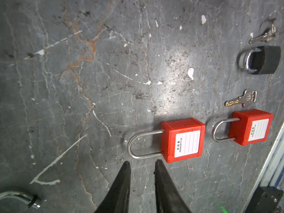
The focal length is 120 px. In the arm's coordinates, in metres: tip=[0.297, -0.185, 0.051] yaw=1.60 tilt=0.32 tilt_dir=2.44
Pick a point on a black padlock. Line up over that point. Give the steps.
Black padlock: at (262, 60)
Where the gripper would land: (134, 142)
Offset right in the picture ≈ 0.156 m
Offset up in the picture ≈ 0.082 m
Picture right, in the arm's axes = (cos(yaw), sin(yaw)) = (cos(1.60), sin(1.60)) = (-0.029, 1.000)
Picture up, in the arm's axes = (-sin(yaw), cos(yaw)) = (-1.000, -0.029)
Move = offset right · picture right + offset up · picture up = 0.156 · (-0.029, 1.000) + 0.082 · (-1.000, -0.029) = (-0.087, 0.154) m
New position = tip + move = (0.297, -0.185) + (-0.087, 0.154) = (0.210, -0.031) m
Length of the move = √((-0.087)² + 0.154²) = 0.177 m
Lined up before moving (within 0.02 m)? 0.177 ≥ 0.02, so no
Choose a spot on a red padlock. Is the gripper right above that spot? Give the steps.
Red padlock: at (182, 141)
Where the gripper would land: (134, 142)
Offset right in the picture ≈ 0.051 m
Offset up in the picture ≈ 0.002 m
Picture right, in the arm's axes = (cos(yaw), sin(yaw)) = (cos(1.60), sin(1.60)) = (-0.029, 1.000)
Picture up, in the arm's axes = (-sin(yaw), cos(yaw)) = (-1.000, -0.029)
Move = offset right · picture right + offset up · picture up = 0.051 · (-0.029, 1.000) + 0.002 · (-1.000, -0.029) = (-0.003, 0.051) m
New position = tip + move = (0.297, -0.185) + (-0.003, 0.051) = (0.294, -0.134) m
Length of the move = √((-0.003)² + 0.051²) = 0.051 m
Lined up (within 0.02 m)? 0.051 ≥ 0.02, so no
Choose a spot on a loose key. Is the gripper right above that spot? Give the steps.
Loose key: at (242, 100)
Where the gripper would land: (134, 142)
Offset right in the picture ≈ 0.150 m
Offset up in the picture ≈ 0.034 m
Picture right, in the arm's axes = (cos(yaw), sin(yaw)) = (cos(1.60), sin(1.60)) = (-0.029, 1.000)
Picture up, in the arm's axes = (-sin(yaw), cos(yaw)) = (-1.000, -0.029)
Move = offset right · picture right + offset up · picture up = 0.150 · (-0.029, 1.000) + 0.034 · (-1.000, -0.029) = (-0.038, 0.149) m
New position = tip + move = (0.297, -0.185) + (-0.038, 0.149) = (0.259, -0.036) m
Length of the move = √((-0.038)² + 0.149²) = 0.154 m
Lined up (within 0.02 m)? 0.154 ≥ 0.02, so no
